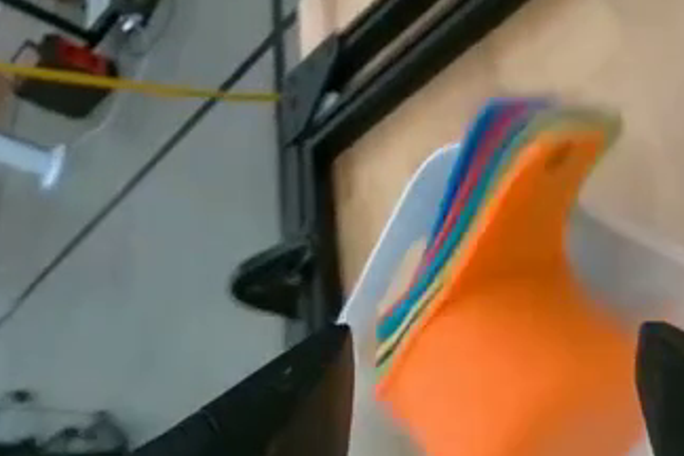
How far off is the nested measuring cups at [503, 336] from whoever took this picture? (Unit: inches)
8 inches
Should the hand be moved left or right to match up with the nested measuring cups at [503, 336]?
right
